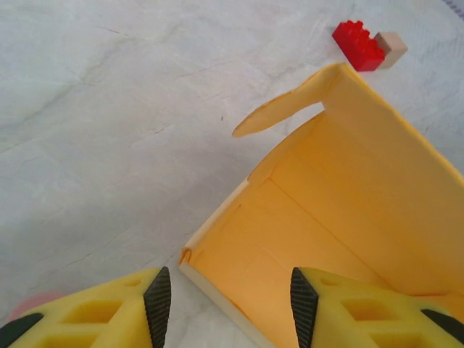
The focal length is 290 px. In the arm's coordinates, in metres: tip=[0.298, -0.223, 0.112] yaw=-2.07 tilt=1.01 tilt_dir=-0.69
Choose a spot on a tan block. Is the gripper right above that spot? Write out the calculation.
Tan block: at (394, 48)
Where the gripper would land: (184, 309)
Offset right in the image: about 0.216 m
Offset up in the image: about 0.273 m
Image right, in the arm's axes = (cos(yaw), sin(yaw)) = (cos(-2.07), sin(-2.07)) = (-0.479, -0.878)
Image up, in the arm's axes = (-sin(yaw), cos(yaw)) = (0.878, -0.479)
Move = offset right * image right + offset up * image up = 0.216 * (-0.479, -0.878) + 0.273 * (0.878, -0.479) = (0.136, -0.320) m
Target = tip + move = (0.298, -0.223) + (0.136, -0.320) = (0.434, -0.543) m
Length of the move = sqrt(0.136^2 + (-0.320)^2) = 0.348 m
Lined up (within 0.02 m)? 0.348 >= 0.02, so no
